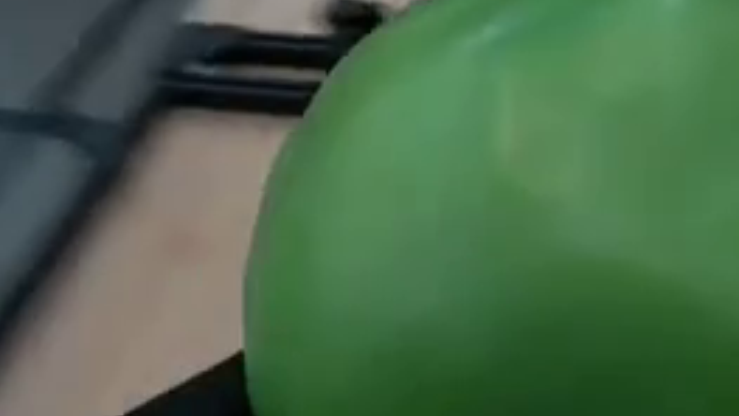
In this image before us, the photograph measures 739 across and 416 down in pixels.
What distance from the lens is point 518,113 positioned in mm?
73

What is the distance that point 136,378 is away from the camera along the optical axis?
1.858 feet

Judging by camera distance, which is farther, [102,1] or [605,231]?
[102,1]

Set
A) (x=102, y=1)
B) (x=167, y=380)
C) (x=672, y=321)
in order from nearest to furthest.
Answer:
(x=672, y=321) < (x=167, y=380) < (x=102, y=1)

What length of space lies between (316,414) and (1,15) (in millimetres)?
2684

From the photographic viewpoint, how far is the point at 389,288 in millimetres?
76

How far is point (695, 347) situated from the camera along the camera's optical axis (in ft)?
0.221

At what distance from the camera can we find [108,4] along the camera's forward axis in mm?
2507

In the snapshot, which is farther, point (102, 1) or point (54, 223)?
point (102, 1)

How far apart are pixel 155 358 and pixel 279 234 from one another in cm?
50.8

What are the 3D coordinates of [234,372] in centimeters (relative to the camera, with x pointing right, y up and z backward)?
(-1.3, -1.7, -9.6)

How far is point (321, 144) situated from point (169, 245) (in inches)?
22.26

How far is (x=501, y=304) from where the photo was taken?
71 millimetres

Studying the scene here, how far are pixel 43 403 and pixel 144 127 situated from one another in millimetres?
227

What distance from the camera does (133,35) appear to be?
7.882 ft

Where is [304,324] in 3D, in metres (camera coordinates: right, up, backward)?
(-0.005, -0.010, -0.082)

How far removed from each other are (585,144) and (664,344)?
0.055 feet

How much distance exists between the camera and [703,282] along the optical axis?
6.7 cm

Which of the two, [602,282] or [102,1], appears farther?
[102,1]

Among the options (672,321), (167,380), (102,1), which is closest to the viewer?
(672,321)

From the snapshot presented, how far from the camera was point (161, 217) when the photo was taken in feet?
2.144

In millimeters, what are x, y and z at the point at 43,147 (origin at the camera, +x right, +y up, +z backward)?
(-703, 131, -2172)

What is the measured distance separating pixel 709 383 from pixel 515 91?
2.8cm
